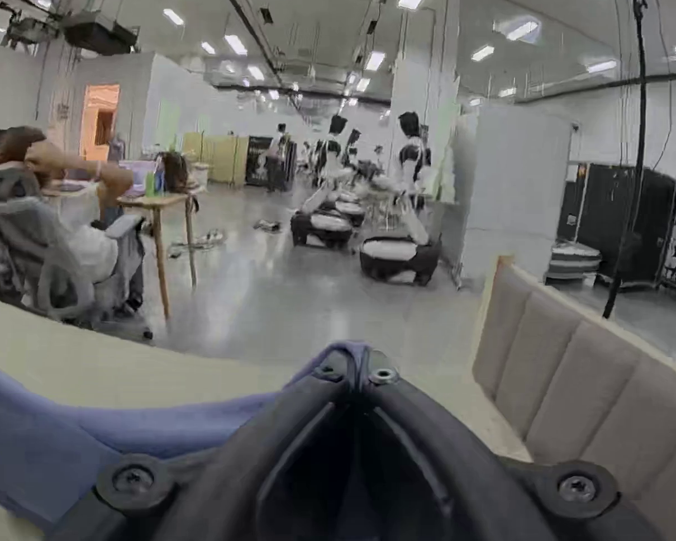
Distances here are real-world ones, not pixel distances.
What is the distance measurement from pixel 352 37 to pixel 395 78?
2.560m

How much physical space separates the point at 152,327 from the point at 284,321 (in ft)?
2.825

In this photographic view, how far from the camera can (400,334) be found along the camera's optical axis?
6.872 ft

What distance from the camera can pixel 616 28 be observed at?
3.442m

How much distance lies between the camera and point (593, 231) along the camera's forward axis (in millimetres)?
2992

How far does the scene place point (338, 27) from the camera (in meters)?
5.882

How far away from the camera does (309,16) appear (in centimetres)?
563.0

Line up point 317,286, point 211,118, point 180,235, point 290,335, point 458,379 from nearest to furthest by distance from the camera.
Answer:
point 458,379 < point 290,335 < point 317,286 < point 180,235 < point 211,118

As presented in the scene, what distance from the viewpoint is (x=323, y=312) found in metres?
2.294

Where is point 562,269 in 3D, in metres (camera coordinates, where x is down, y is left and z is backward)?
(0.077, -2.401, -2.871)

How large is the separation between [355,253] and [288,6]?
234.71 inches

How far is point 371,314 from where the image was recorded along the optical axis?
91.78 inches

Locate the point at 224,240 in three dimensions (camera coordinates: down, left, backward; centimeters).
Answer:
(-32.0, 131.1, -354.1)

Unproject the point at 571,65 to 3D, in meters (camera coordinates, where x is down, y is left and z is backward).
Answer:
(-4.446, -5.325, -4.809)

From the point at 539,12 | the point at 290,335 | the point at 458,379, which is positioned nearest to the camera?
the point at 458,379

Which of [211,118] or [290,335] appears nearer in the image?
[290,335]

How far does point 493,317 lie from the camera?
778 mm

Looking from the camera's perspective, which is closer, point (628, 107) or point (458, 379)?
point (458, 379)

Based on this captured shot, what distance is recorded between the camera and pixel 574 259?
2.853m

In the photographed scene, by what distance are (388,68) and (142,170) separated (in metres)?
6.342

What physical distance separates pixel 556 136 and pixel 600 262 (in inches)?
65.50

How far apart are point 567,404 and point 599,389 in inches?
3.41

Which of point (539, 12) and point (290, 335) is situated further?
point (539, 12)
